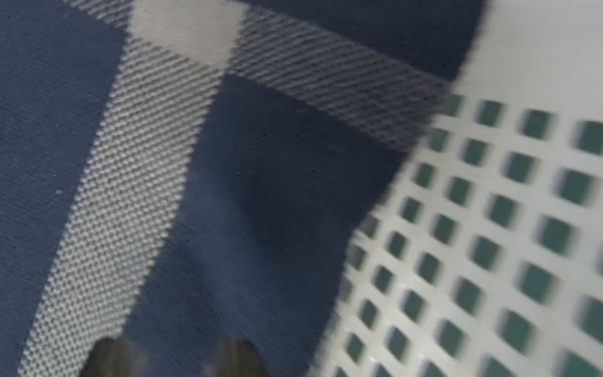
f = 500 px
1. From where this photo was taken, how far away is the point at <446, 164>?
It's 15.0 centimetres away.
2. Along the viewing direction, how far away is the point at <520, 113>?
I'd estimate 13.6 centimetres.
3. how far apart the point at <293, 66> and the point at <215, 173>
~3.6 centimetres
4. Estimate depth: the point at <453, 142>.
Somewhere near 15.1 centimetres.
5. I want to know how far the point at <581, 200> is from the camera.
The camera is 12.2 centimetres from the point at <581, 200>.
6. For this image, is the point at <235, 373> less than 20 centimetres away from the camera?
Yes
